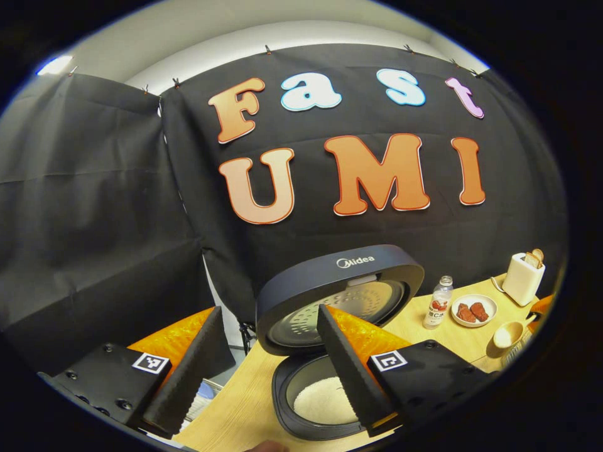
Prompt: Not the pixel distance, the real one: how far is the surface at column 213, row 242 from the surface at column 431, row 270, in cm? Use a full sentence.
Response: The 3D distance between the surface at column 213, row 242 and the surface at column 431, row 270 comes to 98.7 centimeters.

Prompt: Which lies at the greater depth: the surface at column 174, row 259 or the surface at column 224, row 304? Use a full sentence.
Response: Of the two, the surface at column 174, row 259 and the surface at column 224, row 304, the farther is the surface at column 224, row 304.

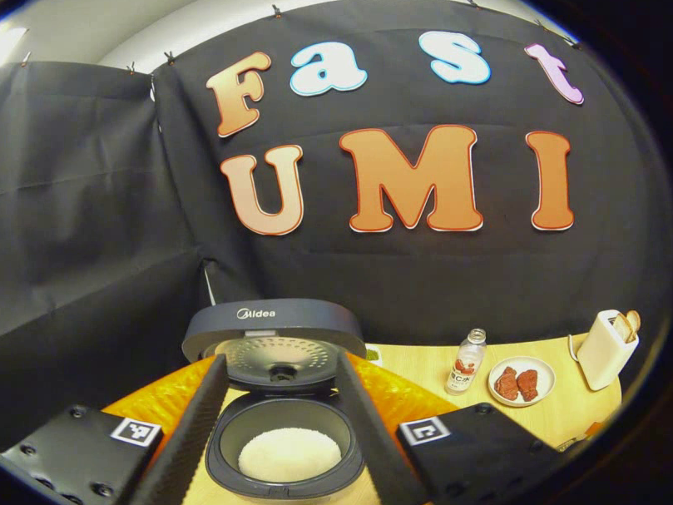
Prompt: Not the pixel distance, the real one: how far is the surface at column 293, row 232 from the surface at column 148, row 413, in cm? Use a full sentence.
Response: The 3D distance between the surface at column 293, row 232 and the surface at column 148, row 413 comes to 80.7 centimeters.

Prompt: Which lies at the greater depth: the surface at column 93, row 103 or the surface at column 424, row 407? Use a full sentence.
Response: Of the two, the surface at column 93, row 103 and the surface at column 424, row 407, the farther is the surface at column 93, row 103.

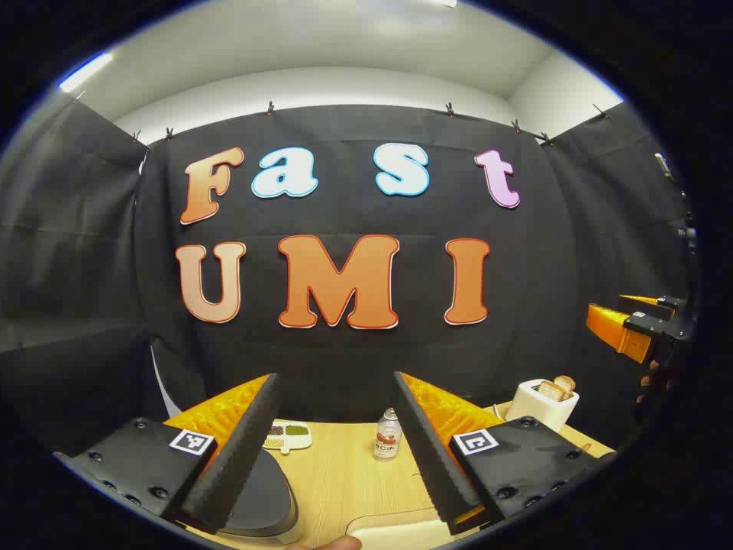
Prompt: Not the pixel distance, the real one: how far is the small white divided tray at column 286, row 441 from the surface at column 223, row 342, in cm? Use a full sentence.
Response: The 3D distance between the small white divided tray at column 286, row 441 and the surface at column 223, row 342 comes to 45.6 centimeters.

Prompt: Which lies at the greater depth: the surface at column 510, row 347 or the small white divided tray at column 286, row 441? Use a full sentence.
Response: Of the two, the surface at column 510, row 347 and the small white divided tray at column 286, row 441, the farther is the surface at column 510, row 347.

